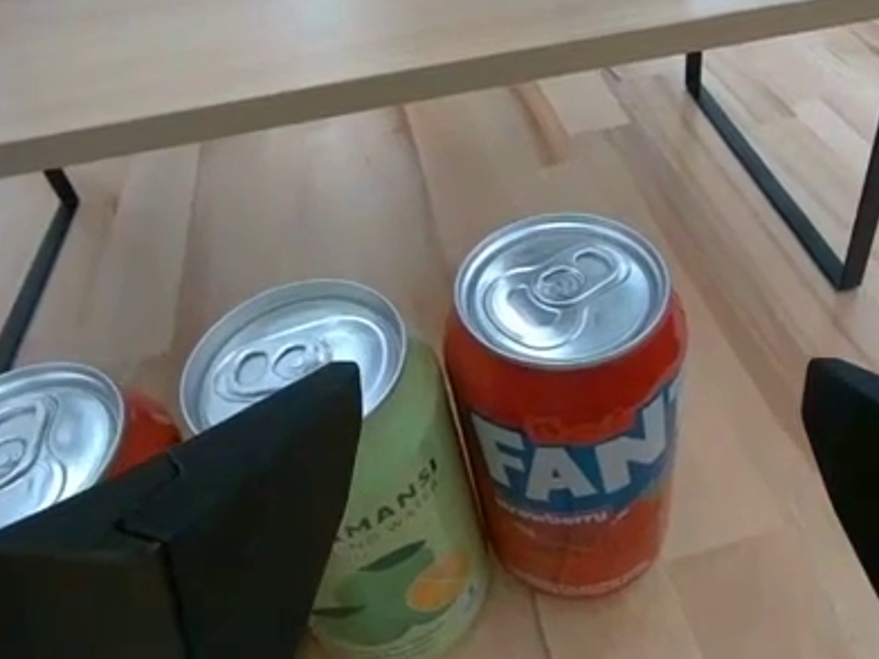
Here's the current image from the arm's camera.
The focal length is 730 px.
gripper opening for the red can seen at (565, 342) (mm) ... 55
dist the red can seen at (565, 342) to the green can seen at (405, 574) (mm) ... 81
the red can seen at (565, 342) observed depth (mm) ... 174
